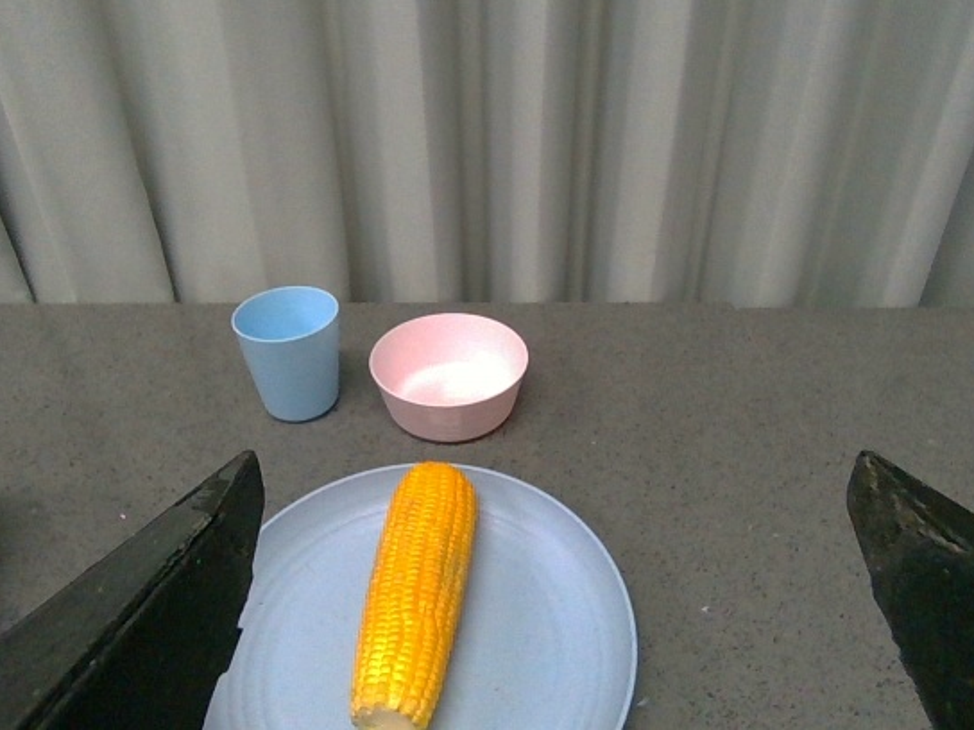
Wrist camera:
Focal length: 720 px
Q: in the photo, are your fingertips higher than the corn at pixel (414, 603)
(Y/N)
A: Y
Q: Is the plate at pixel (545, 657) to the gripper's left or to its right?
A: right
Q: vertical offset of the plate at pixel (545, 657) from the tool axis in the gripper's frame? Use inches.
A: down 10.7 inches
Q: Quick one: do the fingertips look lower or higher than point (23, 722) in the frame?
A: higher
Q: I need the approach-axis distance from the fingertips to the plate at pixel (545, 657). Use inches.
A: 6.0 inches
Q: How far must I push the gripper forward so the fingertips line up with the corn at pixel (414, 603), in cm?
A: 15.5 centimetres
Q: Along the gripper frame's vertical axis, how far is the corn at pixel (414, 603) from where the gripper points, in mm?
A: down 232 millimetres
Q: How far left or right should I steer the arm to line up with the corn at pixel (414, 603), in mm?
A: left 43 millimetres
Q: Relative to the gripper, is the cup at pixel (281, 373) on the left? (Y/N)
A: Y
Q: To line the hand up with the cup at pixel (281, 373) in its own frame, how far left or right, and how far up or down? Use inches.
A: left 6.1 inches and down 9.0 inches
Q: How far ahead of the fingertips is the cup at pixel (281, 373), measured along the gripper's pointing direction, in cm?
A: 34.5 centimetres
